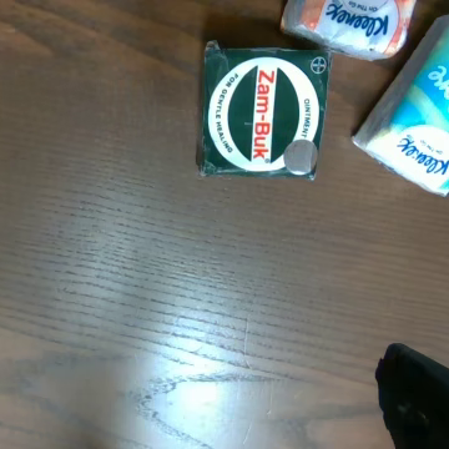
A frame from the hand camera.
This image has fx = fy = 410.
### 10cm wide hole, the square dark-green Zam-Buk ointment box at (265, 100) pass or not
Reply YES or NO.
YES

